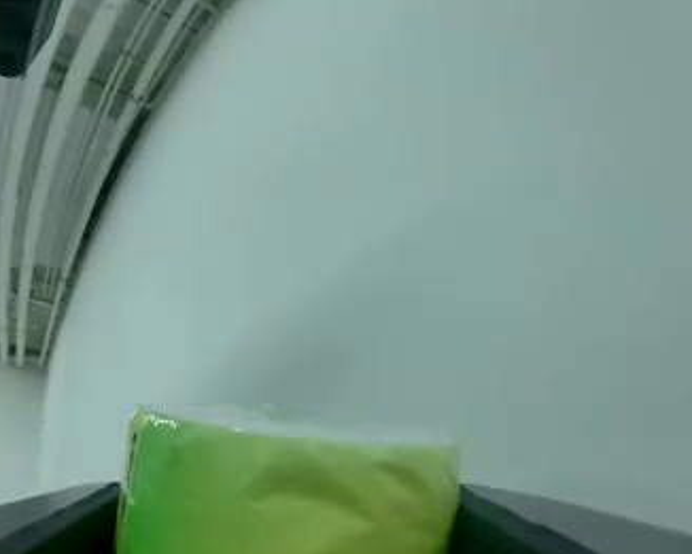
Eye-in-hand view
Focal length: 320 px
* **closer to viewer the spot at 400,230 vs the spot at 202,249:** spot at 400,230
* **the spot at 274,414/the spot at 187,546 closer to camera:** spot at 187,546
* **closest between the spot at 9,285 and the spot at 247,476:** spot at 247,476
* **the spot at 179,451 depth estimate (millimeters):** 58
* **spatial distance the spot at 9,285 to the spot at 247,476 (millimeters):** 2842
* **the spot at 179,451 ↔ the spot at 187,546 distance (millimeters):** 23
